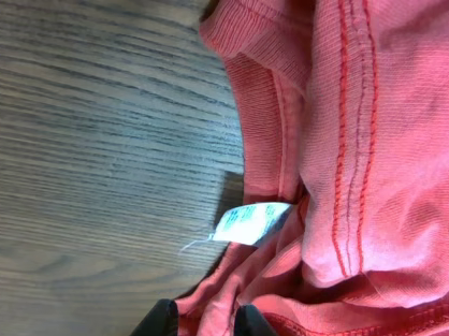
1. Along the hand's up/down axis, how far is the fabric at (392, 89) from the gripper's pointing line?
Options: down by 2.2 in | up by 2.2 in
up by 2.2 in
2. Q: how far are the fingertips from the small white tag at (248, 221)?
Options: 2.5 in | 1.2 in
2.5 in
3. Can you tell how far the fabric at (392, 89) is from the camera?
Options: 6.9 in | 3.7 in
3.7 in
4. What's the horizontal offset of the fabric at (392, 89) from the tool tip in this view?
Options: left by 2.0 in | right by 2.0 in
right by 2.0 in
